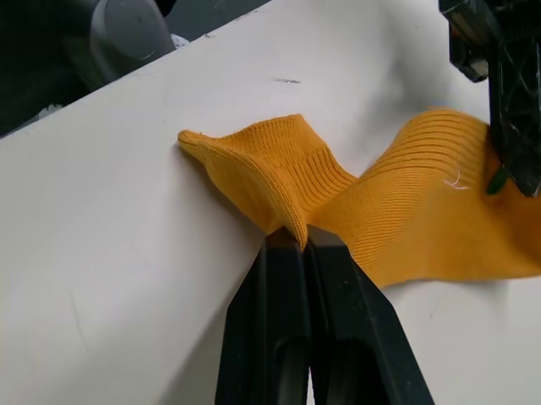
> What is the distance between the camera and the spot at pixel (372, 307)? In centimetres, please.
6.4cm.
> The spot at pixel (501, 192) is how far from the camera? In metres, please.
0.158m.
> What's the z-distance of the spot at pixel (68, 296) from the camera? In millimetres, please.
89mm.
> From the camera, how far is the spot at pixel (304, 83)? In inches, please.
6.4in.
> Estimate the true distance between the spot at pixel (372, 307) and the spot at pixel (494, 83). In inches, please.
5.9in.
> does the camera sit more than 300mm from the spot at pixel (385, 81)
No.
